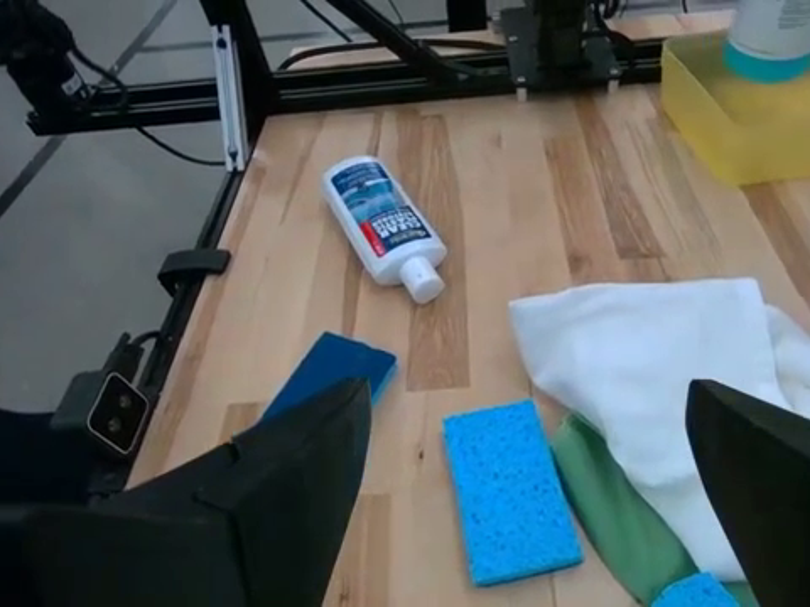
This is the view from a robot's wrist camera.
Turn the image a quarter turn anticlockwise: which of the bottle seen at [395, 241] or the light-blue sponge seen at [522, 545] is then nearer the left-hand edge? the bottle
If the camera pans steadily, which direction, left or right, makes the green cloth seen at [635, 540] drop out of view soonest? left
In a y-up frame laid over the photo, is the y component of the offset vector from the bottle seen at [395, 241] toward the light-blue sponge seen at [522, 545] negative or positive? negative
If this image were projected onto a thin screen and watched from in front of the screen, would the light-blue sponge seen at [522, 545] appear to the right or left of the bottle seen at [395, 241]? right
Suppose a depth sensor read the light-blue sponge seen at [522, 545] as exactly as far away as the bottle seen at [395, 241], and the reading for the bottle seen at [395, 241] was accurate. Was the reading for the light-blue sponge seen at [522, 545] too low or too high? too high
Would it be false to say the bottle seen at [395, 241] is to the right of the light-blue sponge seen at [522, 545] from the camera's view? yes
